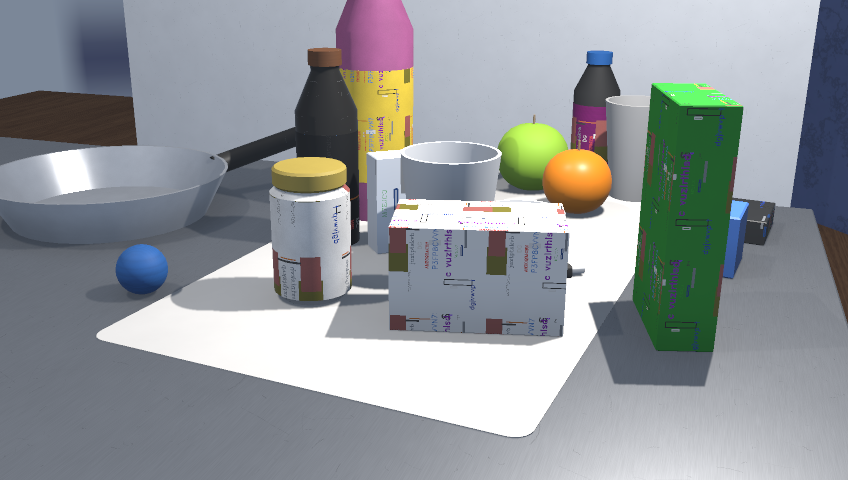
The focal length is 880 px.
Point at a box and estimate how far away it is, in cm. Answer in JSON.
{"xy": [478, 267], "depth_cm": 61.7}
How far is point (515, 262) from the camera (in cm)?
61.4
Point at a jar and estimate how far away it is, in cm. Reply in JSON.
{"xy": [311, 230], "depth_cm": 65.6}
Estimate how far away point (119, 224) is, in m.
0.809
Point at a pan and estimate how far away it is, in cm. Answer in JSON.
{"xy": [119, 183], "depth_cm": 99.2}
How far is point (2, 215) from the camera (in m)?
0.830
